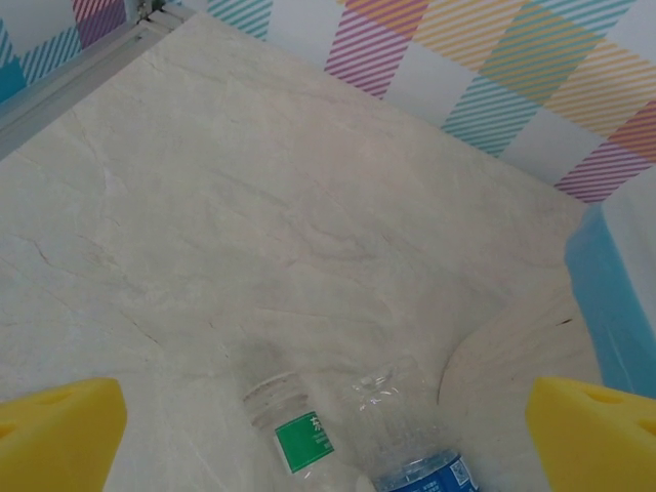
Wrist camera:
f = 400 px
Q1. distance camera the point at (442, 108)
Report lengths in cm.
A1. 51.8 centimetres.

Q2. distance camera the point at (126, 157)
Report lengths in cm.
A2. 36.9 centimetres.

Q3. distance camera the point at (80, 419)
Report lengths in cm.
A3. 7.8 centimetres.

